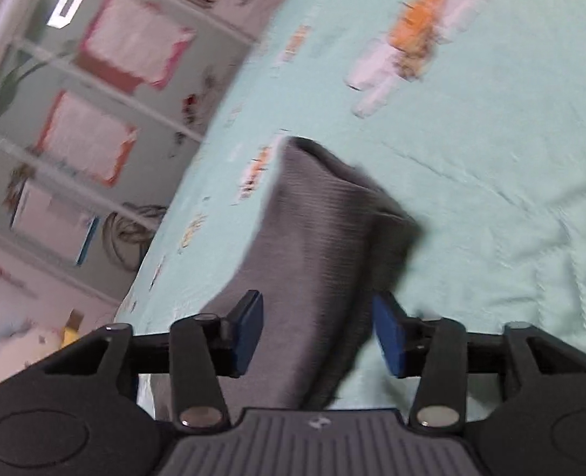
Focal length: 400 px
### What's nearer the camera in this picture, the spot at <170, 75> or the spot at <517, 181>?
the spot at <517, 181>

### What is the distance between the camera and the spot at <328, 210> (cm)?
Close to 19 centimeters.

### Camera distance of the spot at <503, 246> (cm)?
15 centimeters from the camera.

### Can you see whether the spot at <151, 255> or the spot at <131, 74> is farther from the camera?
The spot at <131, 74> is deeper.

### What's the z-distance of the spot at <488, 188> from the camera (cm)?
17 centimeters.

### How far off is the spot at <503, 246> from the spot at <131, 74> (cm)?
approx 251 centimeters

